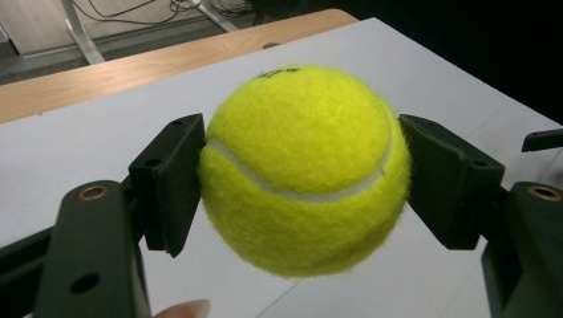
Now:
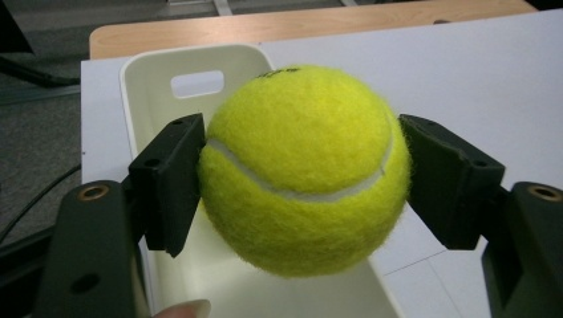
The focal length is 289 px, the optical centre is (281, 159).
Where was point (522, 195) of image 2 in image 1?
on the gripper
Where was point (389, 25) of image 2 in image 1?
[216, 59]
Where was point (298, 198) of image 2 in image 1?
moved
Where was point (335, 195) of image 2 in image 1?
moved
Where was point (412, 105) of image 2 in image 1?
hidden
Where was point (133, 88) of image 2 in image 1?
out of view
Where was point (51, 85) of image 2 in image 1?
out of view
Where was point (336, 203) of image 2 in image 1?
moved
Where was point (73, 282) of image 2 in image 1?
on the gripper
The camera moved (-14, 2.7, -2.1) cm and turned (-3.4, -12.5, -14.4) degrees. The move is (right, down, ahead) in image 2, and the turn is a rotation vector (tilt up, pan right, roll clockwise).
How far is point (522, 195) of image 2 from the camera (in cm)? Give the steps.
In image 1: it moves with the camera, so can't triangulate
Depth by eye ~ 6.7 cm
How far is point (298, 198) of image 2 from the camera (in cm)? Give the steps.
In image 1: it moved, so can't triangulate
Depth by eye ~ 6.2 cm
